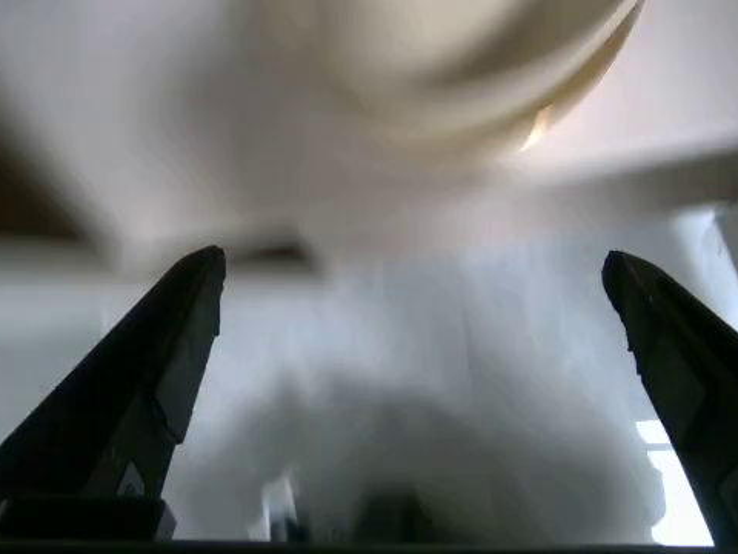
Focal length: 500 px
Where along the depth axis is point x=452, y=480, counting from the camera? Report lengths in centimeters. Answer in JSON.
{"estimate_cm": 64.3}

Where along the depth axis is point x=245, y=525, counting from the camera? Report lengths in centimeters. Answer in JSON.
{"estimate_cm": 73.1}

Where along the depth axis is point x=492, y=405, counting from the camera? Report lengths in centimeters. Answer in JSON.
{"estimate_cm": 62.7}

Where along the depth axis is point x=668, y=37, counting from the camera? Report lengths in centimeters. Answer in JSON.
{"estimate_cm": 20.9}

